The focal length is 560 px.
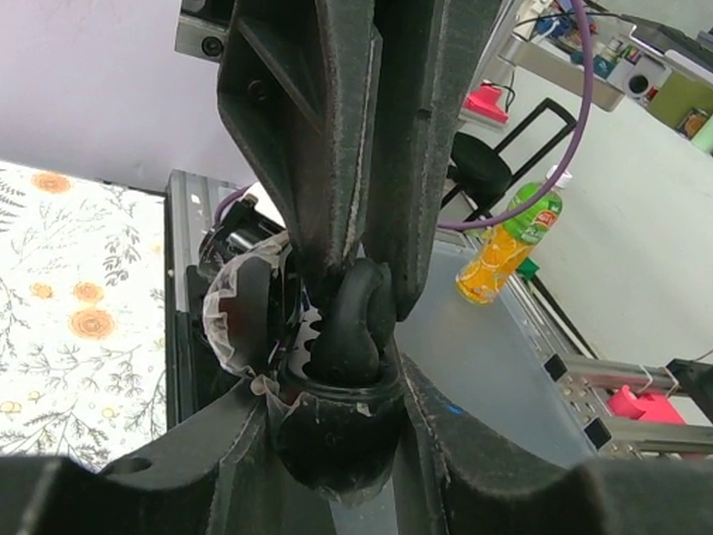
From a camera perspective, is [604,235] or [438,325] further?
[604,235]

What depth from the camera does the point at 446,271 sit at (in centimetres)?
85.2

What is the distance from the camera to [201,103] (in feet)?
2.210

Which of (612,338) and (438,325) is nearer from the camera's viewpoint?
(438,325)

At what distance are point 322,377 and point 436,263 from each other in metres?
0.778

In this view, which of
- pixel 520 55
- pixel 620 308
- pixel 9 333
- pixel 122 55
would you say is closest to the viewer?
pixel 9 333

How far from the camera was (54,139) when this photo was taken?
64.9cm

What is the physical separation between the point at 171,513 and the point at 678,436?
0.860 metres

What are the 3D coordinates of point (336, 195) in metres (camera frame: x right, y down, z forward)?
(-0.004, -0.014, 0.107)

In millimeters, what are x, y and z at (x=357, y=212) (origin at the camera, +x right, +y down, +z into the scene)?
(0, -11, 109)

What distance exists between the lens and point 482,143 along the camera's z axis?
204.4 centimetres

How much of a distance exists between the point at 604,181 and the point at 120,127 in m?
2.243

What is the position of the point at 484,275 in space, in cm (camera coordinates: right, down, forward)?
(18.2, 1.3, 79.2)

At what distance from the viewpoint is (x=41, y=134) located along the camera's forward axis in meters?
0.641

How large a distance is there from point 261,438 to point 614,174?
2.608 metres

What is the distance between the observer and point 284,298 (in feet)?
0.336

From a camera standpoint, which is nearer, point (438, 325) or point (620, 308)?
point (438, 325)

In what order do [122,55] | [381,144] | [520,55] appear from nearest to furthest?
[381,144]
[122,55]
[520,55]

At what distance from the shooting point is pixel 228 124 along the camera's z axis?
5.89 inches

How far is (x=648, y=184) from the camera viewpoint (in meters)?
2.270

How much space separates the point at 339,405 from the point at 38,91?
663 millimetres

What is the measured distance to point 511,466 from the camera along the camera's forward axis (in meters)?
0.073

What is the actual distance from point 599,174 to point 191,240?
2.243 meters
